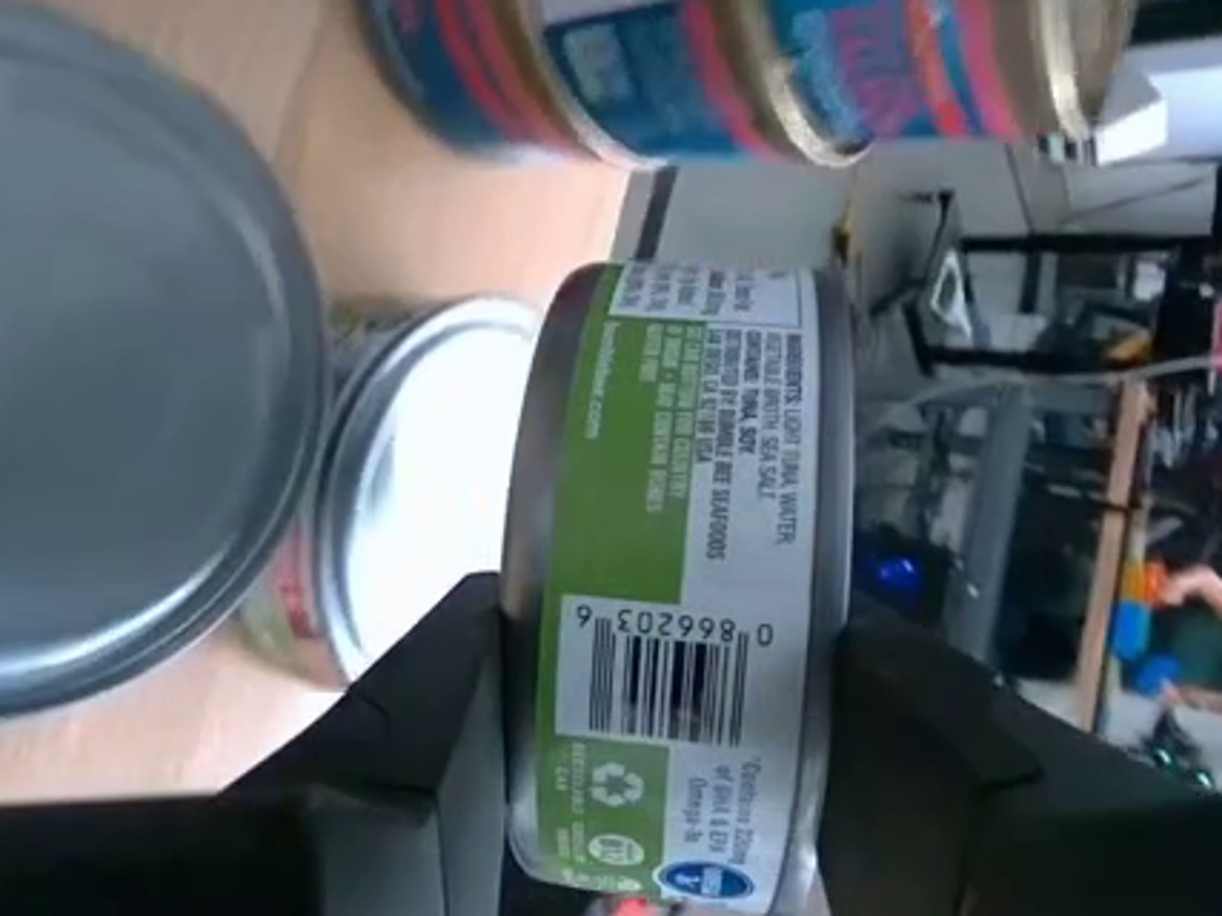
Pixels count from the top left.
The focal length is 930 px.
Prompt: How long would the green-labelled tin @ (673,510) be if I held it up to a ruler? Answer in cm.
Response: 6.5 centimeters

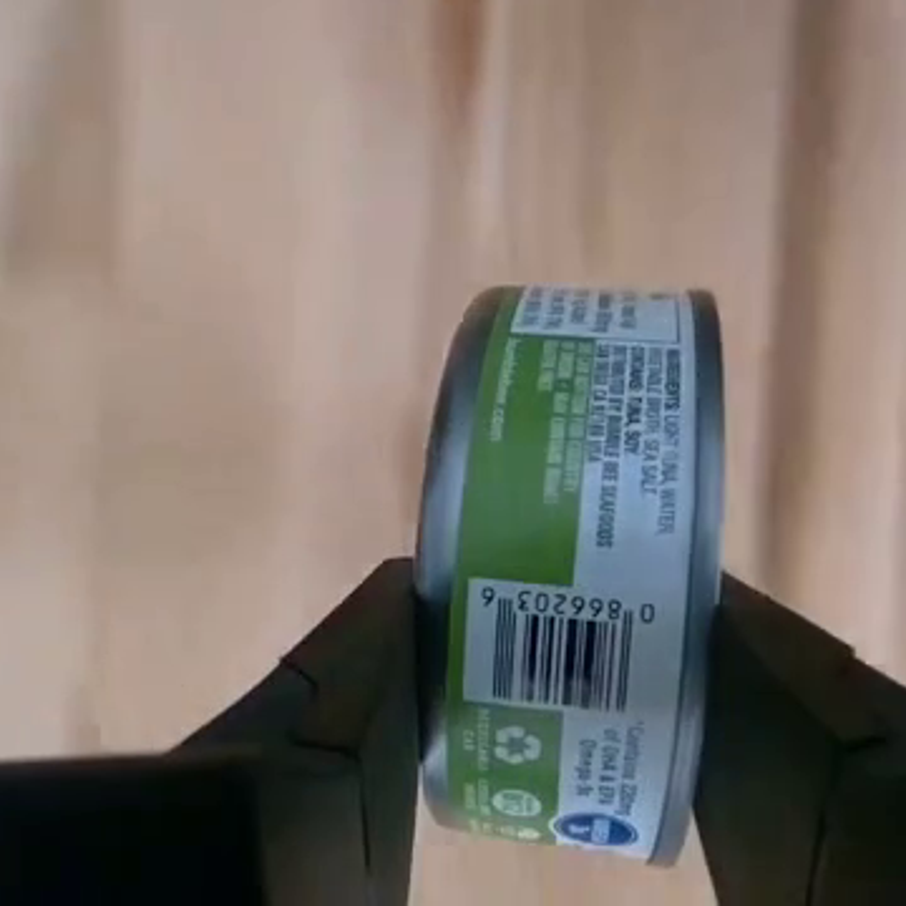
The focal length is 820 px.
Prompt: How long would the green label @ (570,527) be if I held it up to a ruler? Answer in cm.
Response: 6.7 centimeters

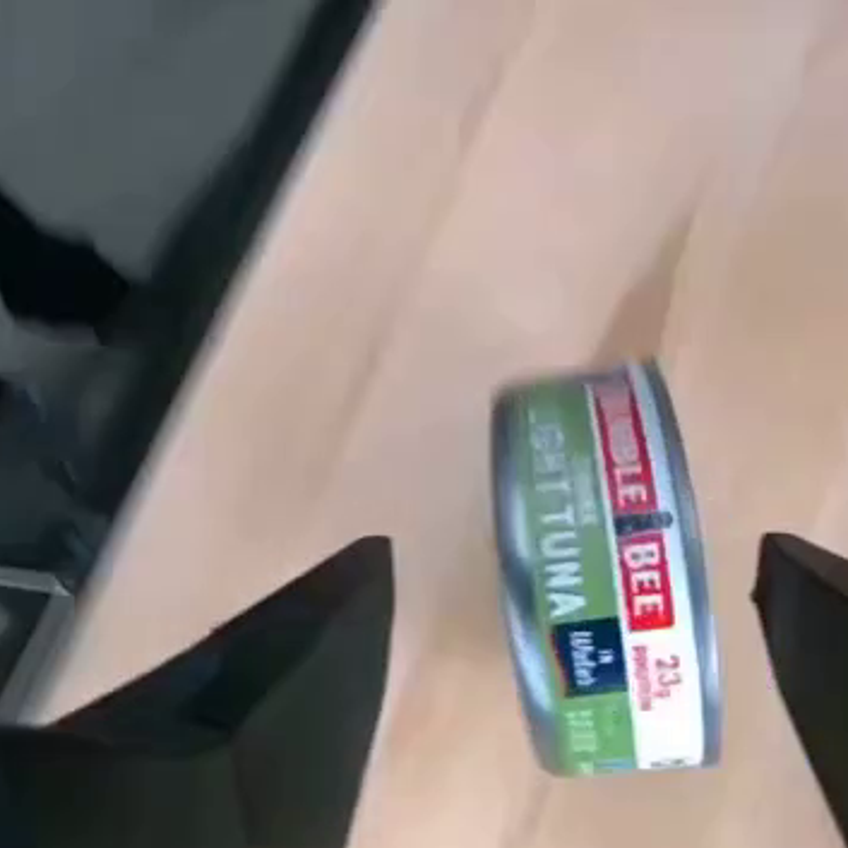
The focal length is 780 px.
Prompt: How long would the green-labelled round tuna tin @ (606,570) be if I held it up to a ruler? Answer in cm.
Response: 7.1 centimeters

